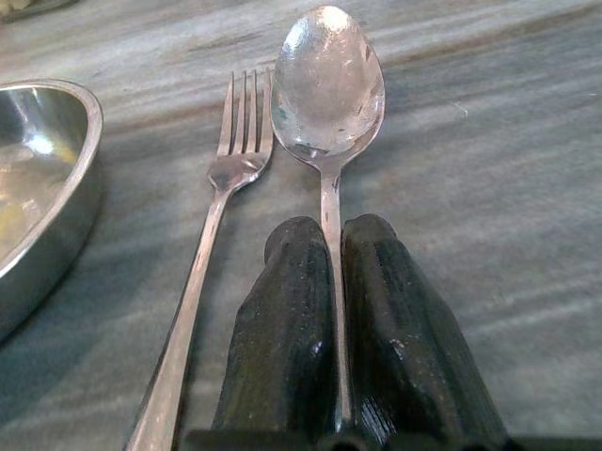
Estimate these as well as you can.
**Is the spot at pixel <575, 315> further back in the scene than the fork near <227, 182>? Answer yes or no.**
No

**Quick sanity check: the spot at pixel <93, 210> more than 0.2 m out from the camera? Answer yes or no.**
No

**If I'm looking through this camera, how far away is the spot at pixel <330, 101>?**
Approximately 0.130 m

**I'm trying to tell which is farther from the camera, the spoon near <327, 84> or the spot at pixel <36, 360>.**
The spoon near <327, 84>

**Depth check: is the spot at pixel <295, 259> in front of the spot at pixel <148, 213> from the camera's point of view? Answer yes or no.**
Yes

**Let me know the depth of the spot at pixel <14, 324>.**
Approximately 0.103 m

